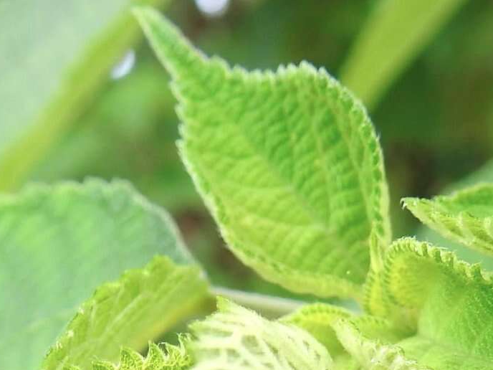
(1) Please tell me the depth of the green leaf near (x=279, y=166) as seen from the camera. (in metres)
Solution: Approximately 0.101m.
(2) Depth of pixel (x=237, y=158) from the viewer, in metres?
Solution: Approximately 0.100m.
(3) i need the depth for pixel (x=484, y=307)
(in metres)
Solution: Approximately 0.083m.
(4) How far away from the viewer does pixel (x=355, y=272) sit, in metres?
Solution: Approximately 0.101m.
